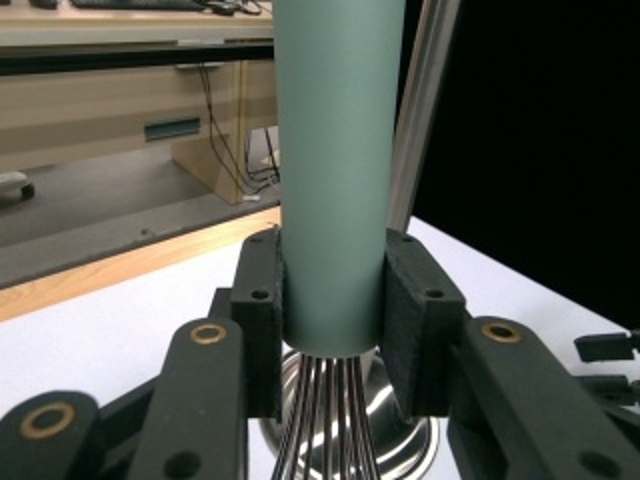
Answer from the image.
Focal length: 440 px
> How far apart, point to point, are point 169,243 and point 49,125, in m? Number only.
0.978
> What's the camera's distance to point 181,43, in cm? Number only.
131.3
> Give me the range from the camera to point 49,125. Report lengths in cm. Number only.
122.6
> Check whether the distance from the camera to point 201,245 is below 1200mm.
yes
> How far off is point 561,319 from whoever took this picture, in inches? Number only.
19.5
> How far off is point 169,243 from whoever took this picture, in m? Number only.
0.548
